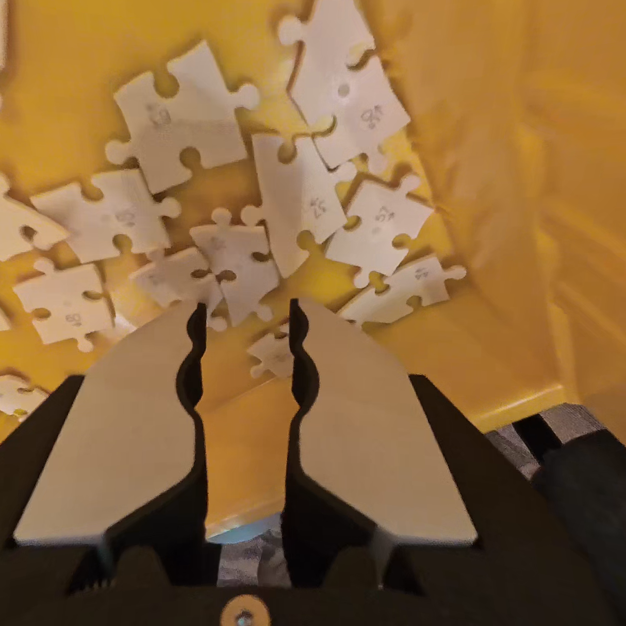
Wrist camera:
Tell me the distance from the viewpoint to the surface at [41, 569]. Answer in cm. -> 5.1 centimetres
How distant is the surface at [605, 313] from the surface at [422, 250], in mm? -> 68 millimetres
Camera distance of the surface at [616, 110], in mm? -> 57 millimetres
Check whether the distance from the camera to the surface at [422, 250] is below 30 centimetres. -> Yes
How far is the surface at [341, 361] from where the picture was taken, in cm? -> 9.9 centimetres
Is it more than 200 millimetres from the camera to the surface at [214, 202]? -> No
